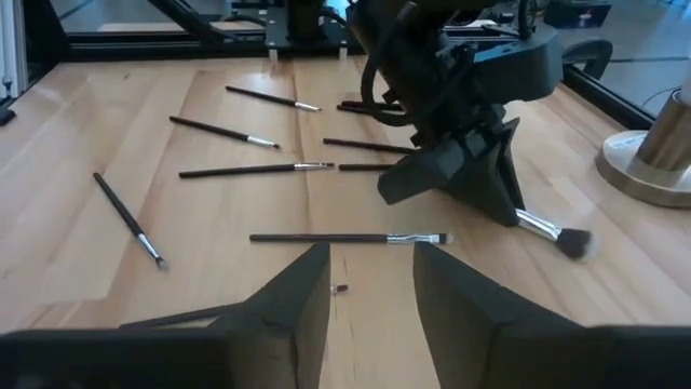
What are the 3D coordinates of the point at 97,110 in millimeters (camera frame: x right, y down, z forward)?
(-281, -99, 399)

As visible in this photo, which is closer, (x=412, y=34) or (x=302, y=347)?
(x=302, y=347)

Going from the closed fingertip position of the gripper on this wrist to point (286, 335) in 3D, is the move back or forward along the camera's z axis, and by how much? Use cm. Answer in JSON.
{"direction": "back", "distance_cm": 5.7}

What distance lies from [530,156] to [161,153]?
37.4cm

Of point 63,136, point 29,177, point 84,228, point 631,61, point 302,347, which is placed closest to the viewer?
point 302,347

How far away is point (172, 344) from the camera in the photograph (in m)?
0.034

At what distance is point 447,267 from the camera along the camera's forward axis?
86 millimetres

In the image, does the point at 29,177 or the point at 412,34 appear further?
the point at 29,177

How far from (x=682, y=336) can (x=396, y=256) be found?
0.226 metres

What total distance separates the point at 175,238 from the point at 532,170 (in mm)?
331

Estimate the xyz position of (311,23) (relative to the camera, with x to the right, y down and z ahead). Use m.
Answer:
(-0.046, -0.261, 0.526)

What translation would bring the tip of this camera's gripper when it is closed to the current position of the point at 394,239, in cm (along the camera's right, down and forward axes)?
(3.0, 1.4, 16.2)

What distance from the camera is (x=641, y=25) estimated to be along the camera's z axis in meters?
3.466

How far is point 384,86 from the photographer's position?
18.34 inches

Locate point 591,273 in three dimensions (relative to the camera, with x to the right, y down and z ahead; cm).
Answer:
(18.3, 5.7, 25.4)

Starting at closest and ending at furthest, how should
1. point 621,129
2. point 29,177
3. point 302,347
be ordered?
point 302,347
point 29,177
point 621,129

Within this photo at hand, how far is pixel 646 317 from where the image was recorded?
0.230 m

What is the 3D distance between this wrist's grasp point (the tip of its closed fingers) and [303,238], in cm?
16.4

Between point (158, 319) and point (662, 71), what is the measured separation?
3.738 m

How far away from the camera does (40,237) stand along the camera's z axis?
26.2 centimetres

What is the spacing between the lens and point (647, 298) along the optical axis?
0.790 feet

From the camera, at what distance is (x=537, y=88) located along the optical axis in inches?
8.90

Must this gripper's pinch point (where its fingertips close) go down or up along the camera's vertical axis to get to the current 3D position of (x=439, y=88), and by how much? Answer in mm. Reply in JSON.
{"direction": "up", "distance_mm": 95}

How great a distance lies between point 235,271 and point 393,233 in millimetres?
122

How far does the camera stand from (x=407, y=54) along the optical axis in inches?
9.54

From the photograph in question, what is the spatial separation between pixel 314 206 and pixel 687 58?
4.024 m

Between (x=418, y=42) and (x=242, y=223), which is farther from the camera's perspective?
(x=242, y=223)
